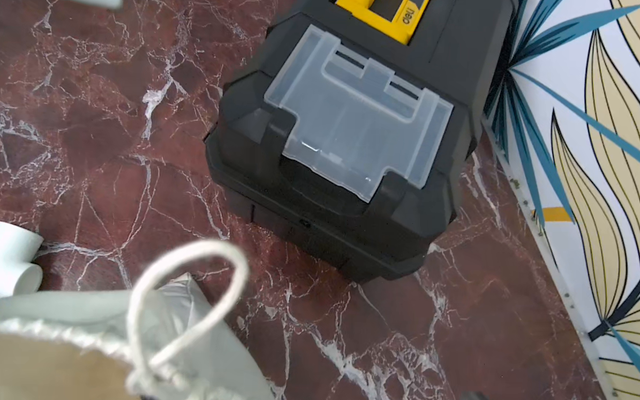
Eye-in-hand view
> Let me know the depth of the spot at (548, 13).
18.1 inches
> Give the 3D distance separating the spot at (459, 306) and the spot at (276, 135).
12.0 inches
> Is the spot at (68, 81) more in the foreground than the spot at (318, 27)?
Nope
